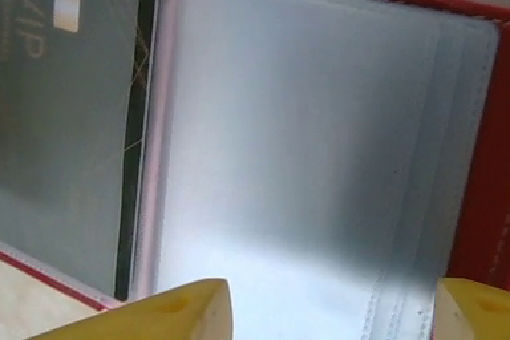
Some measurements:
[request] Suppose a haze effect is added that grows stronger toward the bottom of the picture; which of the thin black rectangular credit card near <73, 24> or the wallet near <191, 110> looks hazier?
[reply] The wallet
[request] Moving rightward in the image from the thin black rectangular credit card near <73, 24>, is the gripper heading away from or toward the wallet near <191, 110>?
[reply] Toward
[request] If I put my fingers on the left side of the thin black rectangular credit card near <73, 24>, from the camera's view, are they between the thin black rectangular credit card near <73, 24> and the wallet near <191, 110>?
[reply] No
